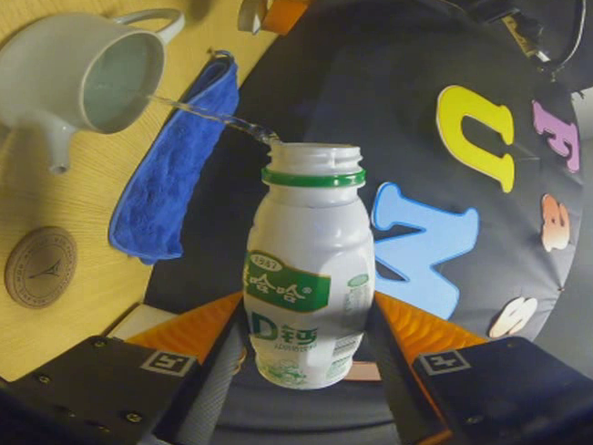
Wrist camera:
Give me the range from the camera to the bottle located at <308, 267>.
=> Roughly 10.0 cm.
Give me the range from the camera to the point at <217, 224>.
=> Roughly 47.8 cm.
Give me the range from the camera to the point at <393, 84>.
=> Roughly 51.4 cm.
